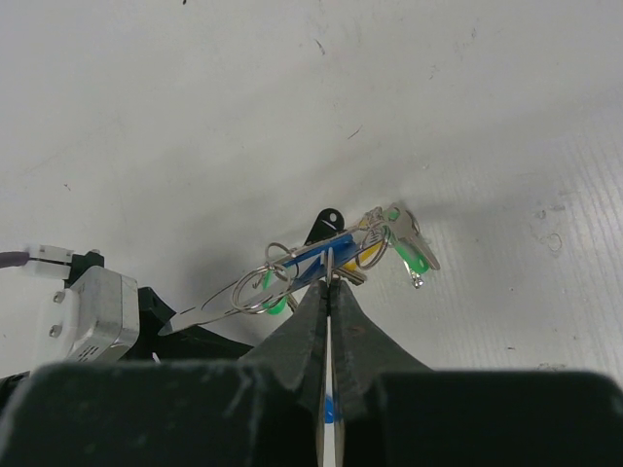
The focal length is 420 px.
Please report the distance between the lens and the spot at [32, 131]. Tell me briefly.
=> Maybe 47 centimetres.
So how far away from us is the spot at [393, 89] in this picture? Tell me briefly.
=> 27 centimetres or so.
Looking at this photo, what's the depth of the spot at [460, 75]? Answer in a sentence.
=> It's roughly 25 centimetres from the lens.
